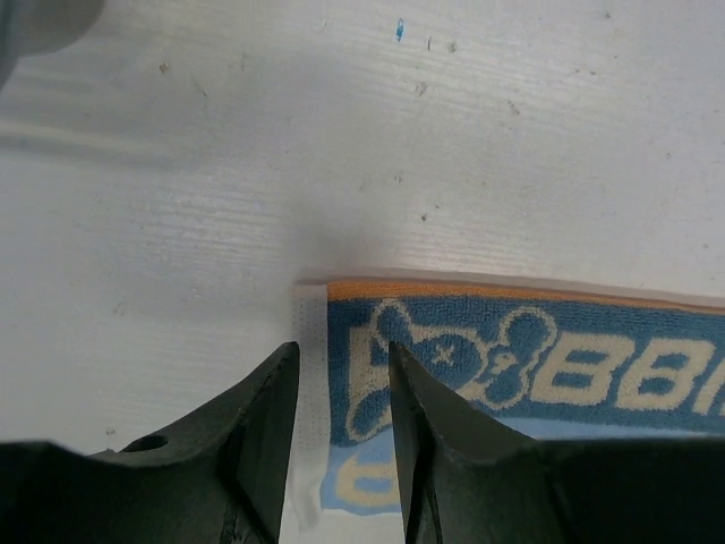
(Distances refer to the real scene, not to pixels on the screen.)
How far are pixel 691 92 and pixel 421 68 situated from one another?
0.097 meters

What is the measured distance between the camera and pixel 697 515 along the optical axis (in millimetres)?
31

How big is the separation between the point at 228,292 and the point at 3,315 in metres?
0.086

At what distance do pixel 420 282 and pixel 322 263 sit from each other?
0.129ft

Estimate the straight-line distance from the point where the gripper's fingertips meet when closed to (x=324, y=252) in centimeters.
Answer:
3.9

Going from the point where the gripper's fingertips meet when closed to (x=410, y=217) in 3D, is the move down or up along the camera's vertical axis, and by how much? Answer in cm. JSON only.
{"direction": "up", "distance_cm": 4.6}

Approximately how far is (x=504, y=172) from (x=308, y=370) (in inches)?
4.28

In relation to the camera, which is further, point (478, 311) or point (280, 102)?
point (478, 311)

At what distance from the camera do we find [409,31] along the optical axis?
0.464 feet

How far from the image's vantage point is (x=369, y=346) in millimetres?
171

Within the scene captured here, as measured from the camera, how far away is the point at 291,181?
156mm

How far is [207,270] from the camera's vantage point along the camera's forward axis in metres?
0.166

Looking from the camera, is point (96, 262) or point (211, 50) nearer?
point (211, 50)

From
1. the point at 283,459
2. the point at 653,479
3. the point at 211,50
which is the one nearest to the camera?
the point at 653,479

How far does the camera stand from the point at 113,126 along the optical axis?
0.478ft

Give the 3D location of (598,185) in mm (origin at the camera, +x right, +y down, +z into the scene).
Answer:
(86, -34, 164)

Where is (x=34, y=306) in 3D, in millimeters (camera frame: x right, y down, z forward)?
(-128, 12, 167)

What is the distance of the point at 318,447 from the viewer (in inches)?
7.57

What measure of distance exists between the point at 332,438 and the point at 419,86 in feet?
0.469

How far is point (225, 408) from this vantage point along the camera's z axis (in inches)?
3.57

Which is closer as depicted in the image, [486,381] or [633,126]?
[633,126]

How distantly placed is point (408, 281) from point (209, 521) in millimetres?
124

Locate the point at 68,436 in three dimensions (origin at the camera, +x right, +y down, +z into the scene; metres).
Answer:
(-0.131, 0.070, 0.190)

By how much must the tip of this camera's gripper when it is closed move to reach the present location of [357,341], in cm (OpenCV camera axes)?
(0.3, 0.1, 2.2)

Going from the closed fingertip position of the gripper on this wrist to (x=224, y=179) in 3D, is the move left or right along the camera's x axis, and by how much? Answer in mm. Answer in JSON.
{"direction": "left", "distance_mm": 43}

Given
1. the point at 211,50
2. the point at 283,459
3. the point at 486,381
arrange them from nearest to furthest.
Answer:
the point at 283,459, the point at 211,50, the point at 486,381

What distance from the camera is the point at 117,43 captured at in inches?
5.40
